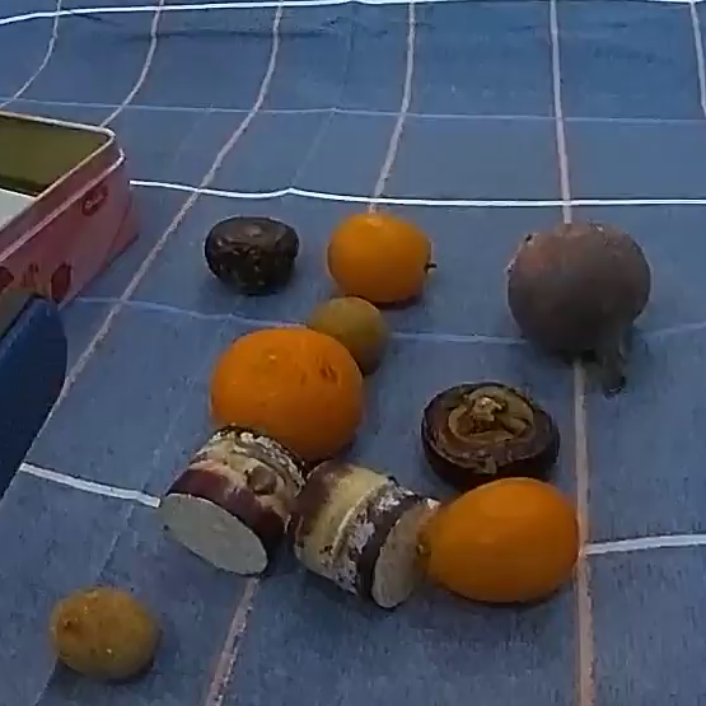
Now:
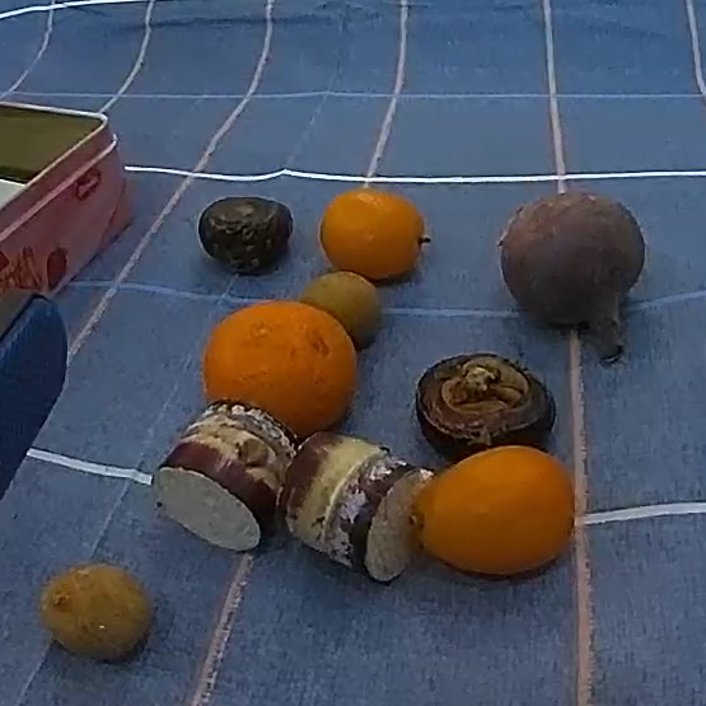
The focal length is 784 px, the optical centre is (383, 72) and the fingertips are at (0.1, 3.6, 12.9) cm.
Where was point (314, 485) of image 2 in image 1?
[323, 514]
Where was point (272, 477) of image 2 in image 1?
[281, 505]
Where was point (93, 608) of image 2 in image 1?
[101, 631]
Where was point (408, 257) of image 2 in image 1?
[415, 282]
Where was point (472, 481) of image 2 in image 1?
[478, 512]
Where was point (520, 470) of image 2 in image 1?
[525, 501]
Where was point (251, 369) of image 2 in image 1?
[260, 395]
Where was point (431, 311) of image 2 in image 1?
[437, 336]
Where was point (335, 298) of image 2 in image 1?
[343, 324]
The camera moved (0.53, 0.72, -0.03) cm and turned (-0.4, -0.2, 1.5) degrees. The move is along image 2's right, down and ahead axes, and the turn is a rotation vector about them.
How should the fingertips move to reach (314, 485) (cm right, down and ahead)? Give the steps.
Match in image 1: (323, 514)
Lens distortion: noticeable, but triangulation still works here
Corrected for the turn = (323, 514) rotated by (0.4, 0.2, -1.5) degrees = (337, 508)
Shift in x = 337 - 314 = 23 px
Pixels from centre = 337 - 383 = -46 px
Depth = (focal length * move right - pixels from centre * move ahead) / shift = (784 * 0.53 - (-46) * (-0.03)) / 23 = (415.52 - 1.38) / 23 = 414.14 / 23 = 18.0 cm
Right of the camera: about -1.8 cm
Down from the camera: about 10.6 cm
Offset = (right, down, depth) - fingertips = (-1.8, 10.6, 18.0) - (0.1, 3.6, 12.9) = (-1.9, 7.0, 5.1) cm
Would the fingertips close on that exact spot? no
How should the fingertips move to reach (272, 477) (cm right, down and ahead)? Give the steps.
Match in image 1: (281, 505)
Lens distortion: noticeable, but triangulation still works here
Corrected for the turn = (281, 505) rotated by (0.4, 0.2, -1.5) degrees = (295, 500)
Shift in x = 295 - 272 = 23 px
Pixels from centre = 295 - 383 = -88 px
Depth = (focal length * move right - pixels from centre * move ahead) / shift = (784 * 0.53 - (-88) * (-0.03)) / 23 = (415.52 - 2.64) / 23 = 412.88 / 23 = 18.0 cm
Right of the camera: about -2.8 cm
Down from the camera: about 10.4 cm
Offset = (right, down, depth) - fingertips = (-2.8, 10.4, 18.0) - (0.1, 3.6, 12.9) = (-2.9, 6.8, 5.1) cm
Would the fingertips close on that exact spot? no
